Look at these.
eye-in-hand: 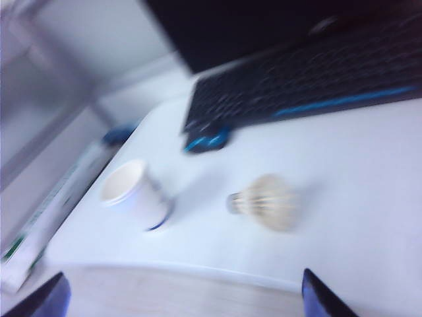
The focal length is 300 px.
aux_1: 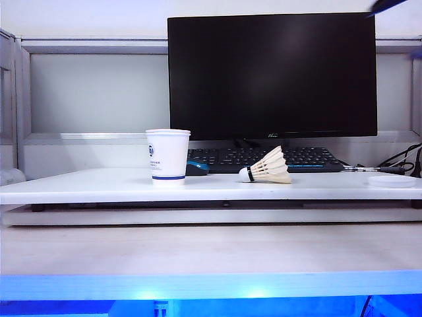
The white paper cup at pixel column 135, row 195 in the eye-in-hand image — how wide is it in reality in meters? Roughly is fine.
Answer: 0.06
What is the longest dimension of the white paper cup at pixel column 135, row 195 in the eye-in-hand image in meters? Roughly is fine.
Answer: 0.10
